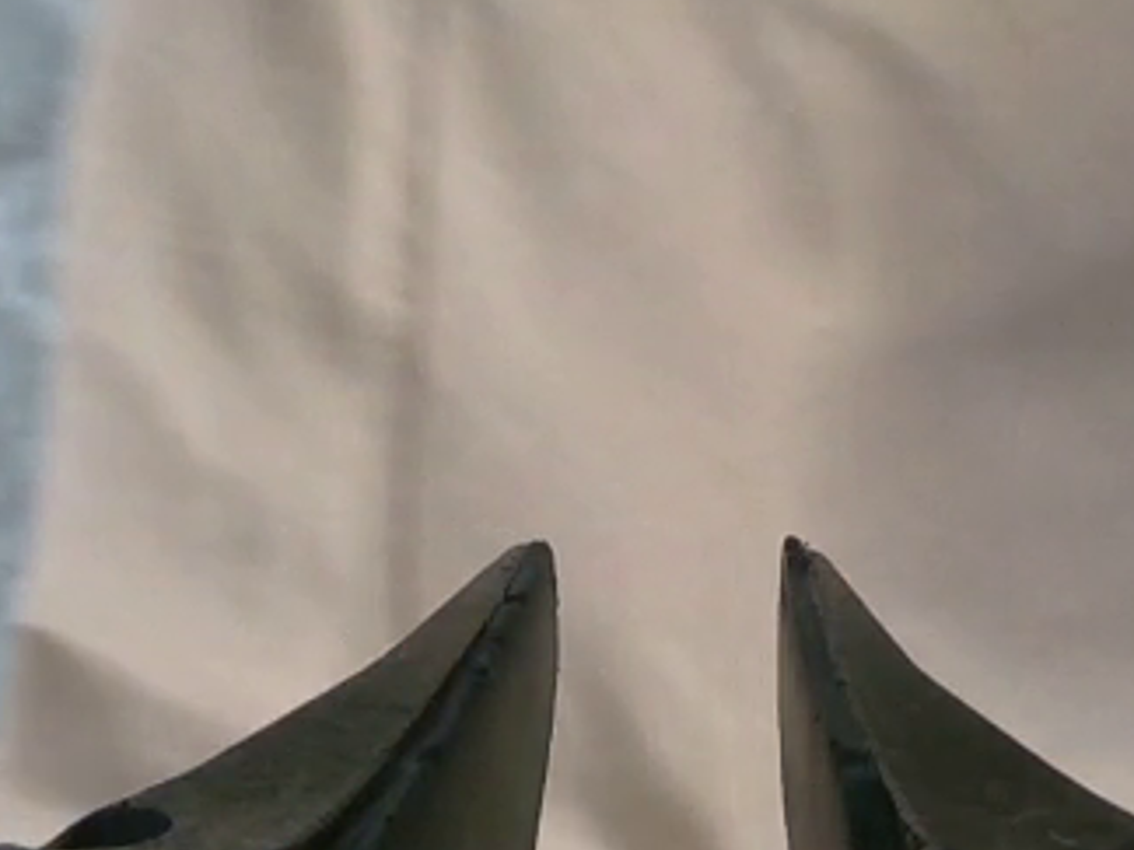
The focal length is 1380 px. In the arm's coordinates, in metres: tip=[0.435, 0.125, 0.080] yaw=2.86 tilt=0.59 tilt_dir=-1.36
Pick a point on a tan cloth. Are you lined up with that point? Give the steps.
Tan cloth: at (1083, 103)
Where the gripper would land: (812, 385)
Gap right in the picture ~ 0.036 m
Gap up in the picture ~ 0.044 m
Picture right, in the arm's axes = (cos(yaw), sin(yaw)) = (cos(2.86), sin(2.86)) = (-0.961, 0.278)
Picture up, in the arm's axes = (-sin(yaw), cos(yaw)) = (-0.278, -0.961)
Move = gap right * picture right + gap up * picture up = 0.036 * (-0.961, 0.278) + 0.044 * (-0.278, -0.961) = (-0.047, -0.032) m
Goal = tip + move = (0.435, 0.125) + (-0.047, -0.032) = (0.388, 0.093) m
Length of the move = sqrt((-0.047)**2 + (-0.032)**2) = 0.057 m
Lined up (within 0.02 m)? 0.057 >= 0.02, so no
